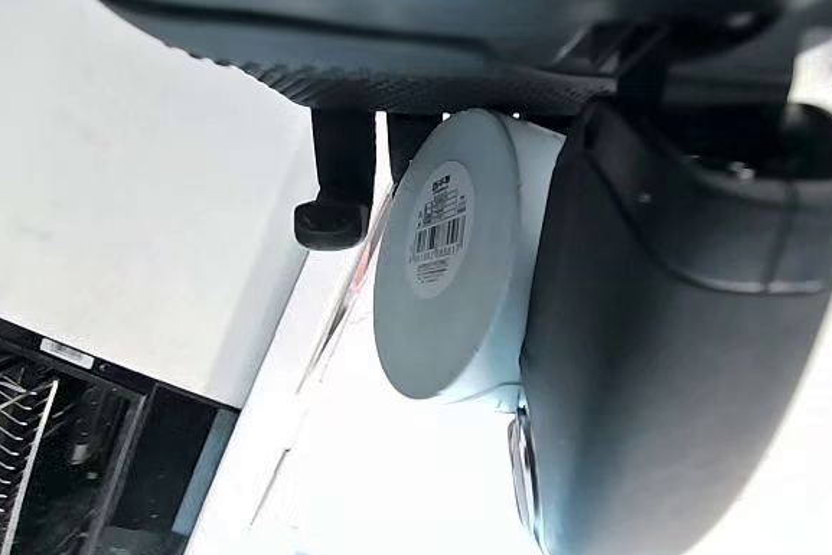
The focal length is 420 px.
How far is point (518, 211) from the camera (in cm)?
7.4
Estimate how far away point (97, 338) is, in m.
0.492
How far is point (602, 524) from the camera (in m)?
0.065
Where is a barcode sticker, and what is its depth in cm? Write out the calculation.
Pixel: (444, 211)
Edge pixels: (427, 298), (455, 162)
Apparent span = sqrt((455 - 427)^2 + (298 - 162)^2) = 139 px
Physical span: about 3.2 cm
Distance from the camera = focal length * physical span / apparent span = 420 * 3.2 / 139 = 9.7 cm
